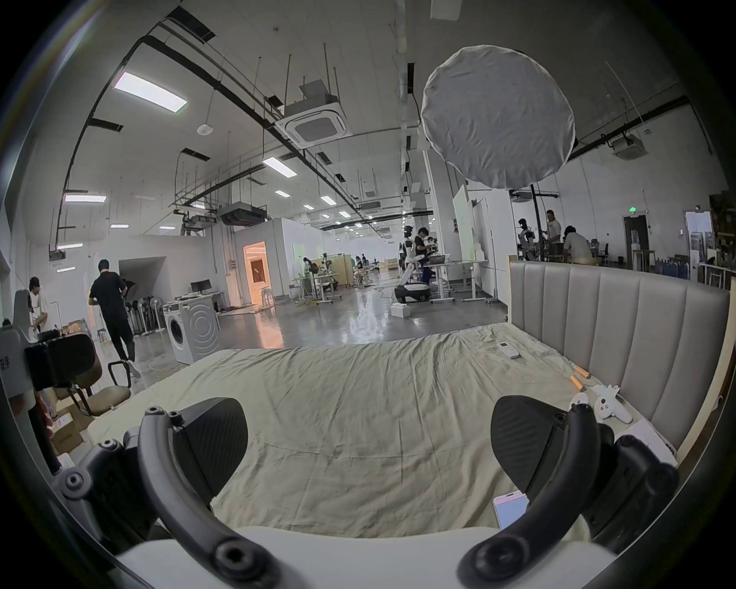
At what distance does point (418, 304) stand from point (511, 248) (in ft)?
6.83

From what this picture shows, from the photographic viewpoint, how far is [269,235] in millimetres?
6994

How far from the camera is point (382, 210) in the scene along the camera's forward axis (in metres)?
7.73

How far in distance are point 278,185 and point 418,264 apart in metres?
6.26

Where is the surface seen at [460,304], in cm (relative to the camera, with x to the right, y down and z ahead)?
(161.2, 17.6, 360.1)

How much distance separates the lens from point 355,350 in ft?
3.65

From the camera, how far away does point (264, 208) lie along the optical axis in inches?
283.83

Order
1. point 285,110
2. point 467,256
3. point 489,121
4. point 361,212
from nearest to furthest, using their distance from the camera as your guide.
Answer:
point 489,121 < point 285,110 < point 467,256 < point 361,212

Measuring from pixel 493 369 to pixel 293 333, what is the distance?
127.23 inches

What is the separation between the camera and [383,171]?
7.57 m

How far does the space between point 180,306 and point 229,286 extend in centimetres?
555.2

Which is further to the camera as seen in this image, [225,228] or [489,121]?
[225,228]

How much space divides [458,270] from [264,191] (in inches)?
293.31

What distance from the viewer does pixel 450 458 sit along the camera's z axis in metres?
0.37

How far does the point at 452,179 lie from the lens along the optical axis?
5434 millimetres

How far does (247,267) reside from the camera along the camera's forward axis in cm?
718.8

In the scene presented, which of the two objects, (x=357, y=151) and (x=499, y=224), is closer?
(x=499, y=224)

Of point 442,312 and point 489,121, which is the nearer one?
point 489,121

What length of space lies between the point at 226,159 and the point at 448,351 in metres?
7.95

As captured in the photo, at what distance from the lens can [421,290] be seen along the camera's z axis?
165.31 inches

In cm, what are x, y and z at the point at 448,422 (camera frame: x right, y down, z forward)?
(21.5, 34.1, 49.3)

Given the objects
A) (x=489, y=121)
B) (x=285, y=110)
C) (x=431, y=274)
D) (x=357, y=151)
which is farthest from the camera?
(x=357, y=151)

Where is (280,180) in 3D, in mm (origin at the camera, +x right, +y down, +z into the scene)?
(-3192, -4177, 6824)
